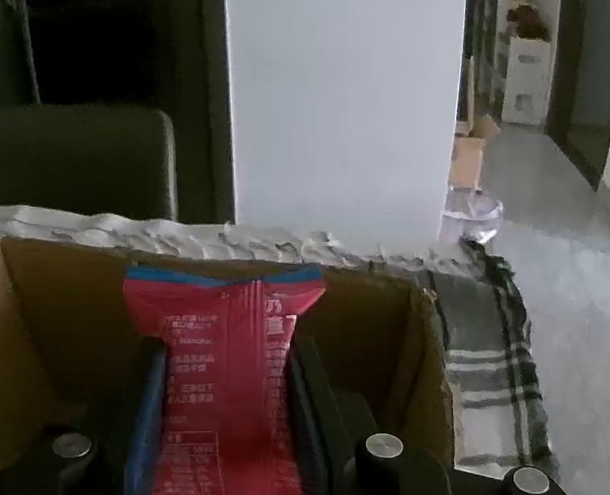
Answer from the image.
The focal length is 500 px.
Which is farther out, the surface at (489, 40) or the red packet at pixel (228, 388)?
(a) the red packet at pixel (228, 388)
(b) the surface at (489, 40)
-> (b)
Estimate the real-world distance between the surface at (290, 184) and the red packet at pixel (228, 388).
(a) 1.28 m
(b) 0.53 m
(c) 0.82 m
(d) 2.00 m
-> (a)
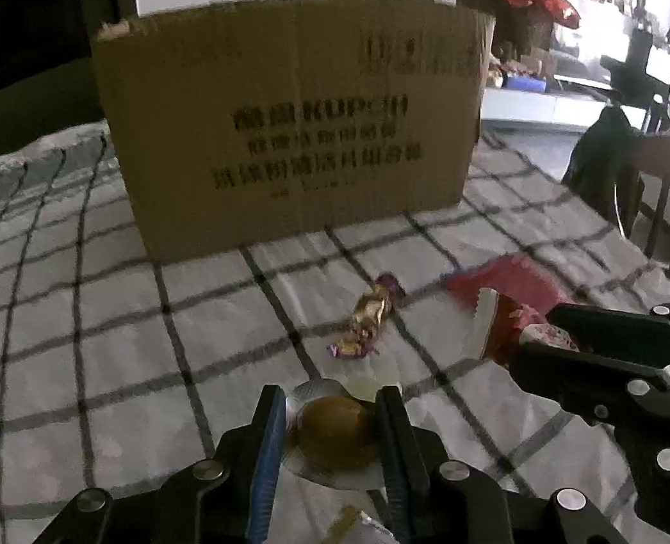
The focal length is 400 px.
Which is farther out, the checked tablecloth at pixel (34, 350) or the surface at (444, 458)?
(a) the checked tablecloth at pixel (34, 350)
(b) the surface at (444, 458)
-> (a)
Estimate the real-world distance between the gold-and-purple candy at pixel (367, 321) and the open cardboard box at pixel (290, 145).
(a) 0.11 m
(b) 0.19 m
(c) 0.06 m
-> (a)
